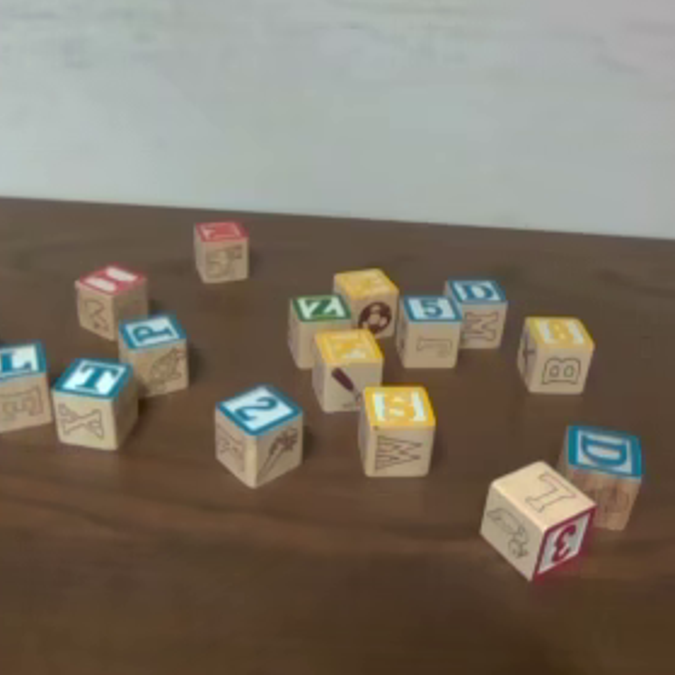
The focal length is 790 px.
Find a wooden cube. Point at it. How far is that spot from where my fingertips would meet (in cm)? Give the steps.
Where the fingertips would meet: pixel (303, 633), depth ≈ 9.5 cm
Wooden cube: pixel (535, 528), depth ≈ 30.1 cm
Ahead = object depth − fingertip depth = 30.1 − 9.5 = 20.6 cm
Right of the fingertips ≈ 8.9 cm
Down from the fingertips ≈ 3.5 cm
Total distance = √(ahead² + right² + down²) = √(20.6² + 8.9² + 3.5²) = 22.7 cm
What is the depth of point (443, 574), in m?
0.31
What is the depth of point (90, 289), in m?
0.44
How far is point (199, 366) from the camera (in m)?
0.43
